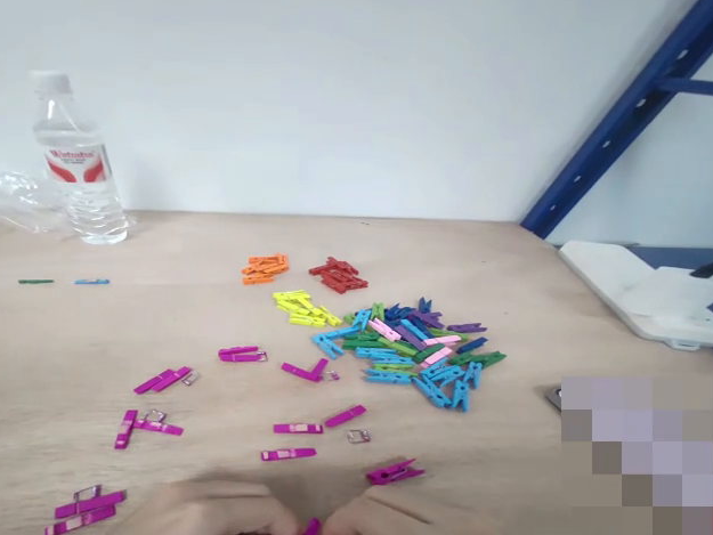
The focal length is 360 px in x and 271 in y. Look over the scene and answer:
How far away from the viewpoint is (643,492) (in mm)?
274

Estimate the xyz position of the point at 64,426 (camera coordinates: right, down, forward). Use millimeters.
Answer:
(-202, 146, 198)

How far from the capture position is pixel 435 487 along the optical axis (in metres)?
0.229

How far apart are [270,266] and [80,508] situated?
33.7 cm

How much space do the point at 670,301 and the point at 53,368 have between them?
0.578 m

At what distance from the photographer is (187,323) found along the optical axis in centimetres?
31.6

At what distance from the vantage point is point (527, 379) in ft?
1.143

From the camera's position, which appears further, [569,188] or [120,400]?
[569,188]

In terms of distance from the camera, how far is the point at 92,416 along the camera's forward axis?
0.210m

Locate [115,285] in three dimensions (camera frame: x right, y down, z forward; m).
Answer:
(-0.255, 0.022, 0.342)

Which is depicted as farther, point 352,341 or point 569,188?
point 569,188

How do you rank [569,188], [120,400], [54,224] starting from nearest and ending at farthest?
[120,400]
[54,224]
[569,188]

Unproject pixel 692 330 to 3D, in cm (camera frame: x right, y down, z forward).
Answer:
(32.3, 9.0, 45.7)

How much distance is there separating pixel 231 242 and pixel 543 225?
0.524 metres

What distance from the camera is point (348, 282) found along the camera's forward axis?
430mm

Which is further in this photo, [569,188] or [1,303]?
[569,188]

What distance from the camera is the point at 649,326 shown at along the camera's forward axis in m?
0.455

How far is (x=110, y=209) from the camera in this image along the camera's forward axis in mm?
385

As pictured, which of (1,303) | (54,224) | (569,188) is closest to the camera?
(1,303)

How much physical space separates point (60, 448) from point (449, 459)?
0.266 meters

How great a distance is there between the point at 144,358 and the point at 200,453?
0.116 meters

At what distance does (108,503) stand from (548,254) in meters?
0.644

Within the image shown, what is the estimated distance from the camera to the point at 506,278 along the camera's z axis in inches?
20.63
